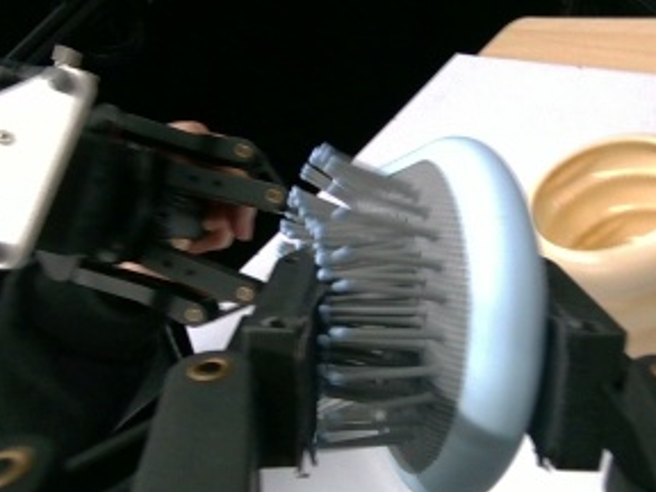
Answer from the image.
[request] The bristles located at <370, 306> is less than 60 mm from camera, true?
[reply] No
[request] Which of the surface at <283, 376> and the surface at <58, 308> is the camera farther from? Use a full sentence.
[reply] Of the surface at <283, 376> and the surface at <58, 308>, the one farther from the camera is the surface at <58, 308>.
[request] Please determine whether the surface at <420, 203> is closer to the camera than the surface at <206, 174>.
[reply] Yes
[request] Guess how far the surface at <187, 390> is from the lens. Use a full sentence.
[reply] The depth of the surface at <187, 390> is 65 mm.
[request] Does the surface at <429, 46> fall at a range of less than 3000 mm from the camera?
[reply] Yes
